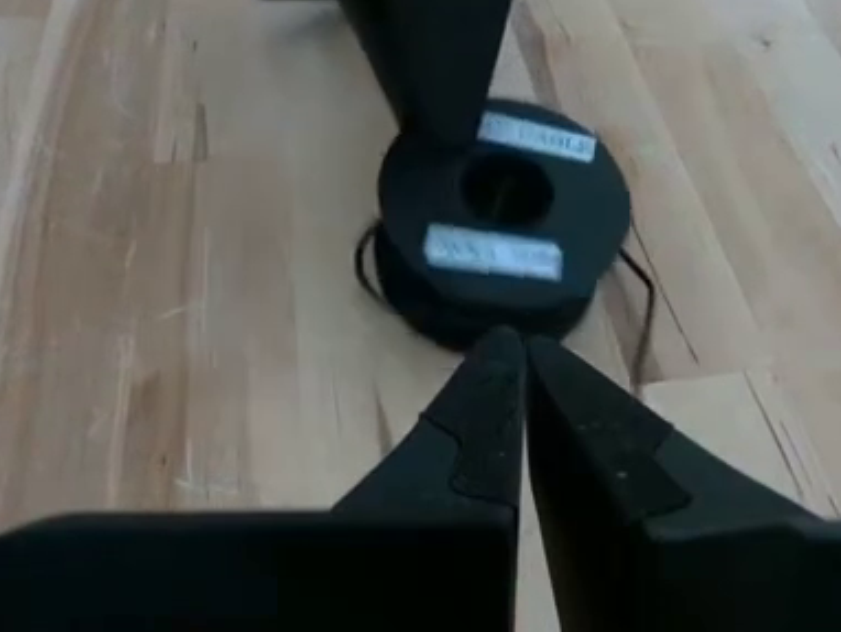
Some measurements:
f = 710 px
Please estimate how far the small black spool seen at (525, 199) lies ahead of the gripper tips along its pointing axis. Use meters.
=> 0.097
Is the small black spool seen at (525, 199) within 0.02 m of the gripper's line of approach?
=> Yes.
